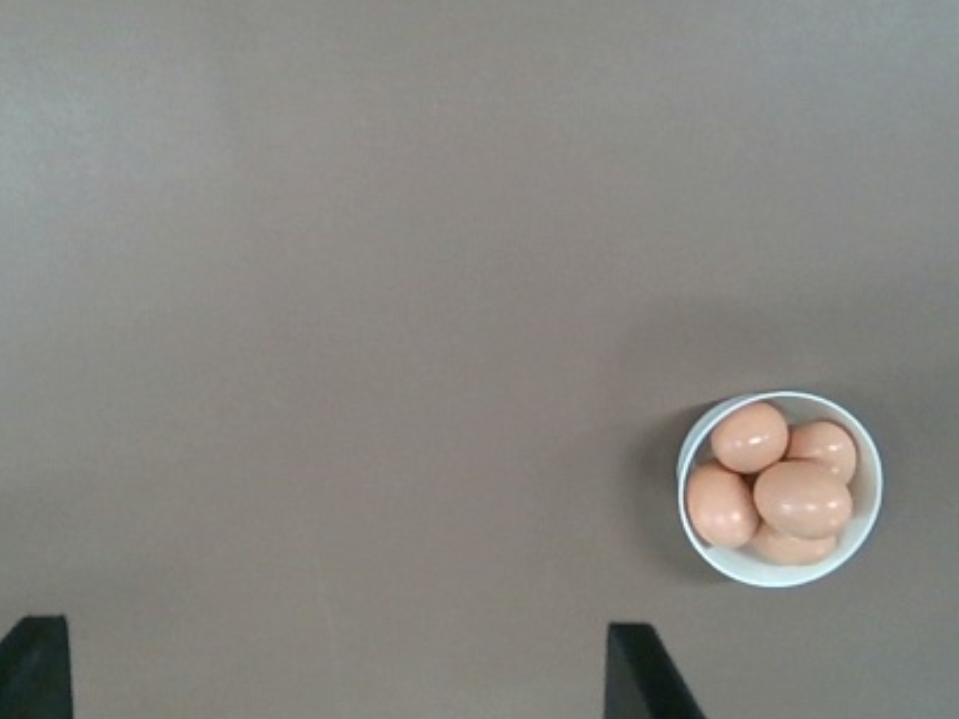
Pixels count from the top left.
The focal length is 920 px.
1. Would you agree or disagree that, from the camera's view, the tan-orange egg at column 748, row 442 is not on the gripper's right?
disagree
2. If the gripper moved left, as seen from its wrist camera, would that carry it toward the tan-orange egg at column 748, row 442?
no
